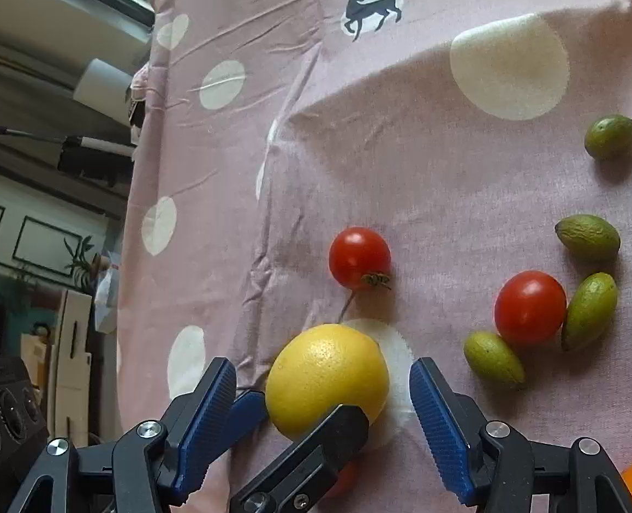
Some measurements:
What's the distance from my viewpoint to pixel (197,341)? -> 27.0 cm.
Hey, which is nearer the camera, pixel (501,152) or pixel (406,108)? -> Pixel (501,152).
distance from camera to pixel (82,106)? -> 100.1 cm.
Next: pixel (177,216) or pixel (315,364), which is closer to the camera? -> Pixel (315,364).
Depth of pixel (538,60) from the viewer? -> 12.4 cm.
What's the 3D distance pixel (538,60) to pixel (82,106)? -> 145.2 cm.
